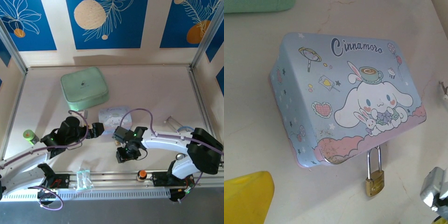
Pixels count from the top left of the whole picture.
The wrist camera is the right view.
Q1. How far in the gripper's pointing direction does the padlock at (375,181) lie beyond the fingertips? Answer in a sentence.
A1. Projected onto the approach axis, the distance from the fingertips to the padlock at (375,181) comes to 10.7 cm.

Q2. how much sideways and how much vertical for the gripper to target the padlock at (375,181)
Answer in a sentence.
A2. To center the padlock at (375,181) on the tool axis, the gripper moves 1.6 cm to the right and 11.4 cm down.

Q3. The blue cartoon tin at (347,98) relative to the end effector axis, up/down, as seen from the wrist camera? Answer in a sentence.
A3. In the end effector frame, the vertical misalignment between the approach axis and the blue cartoon tin at (347,98) is 0.4 cm up.

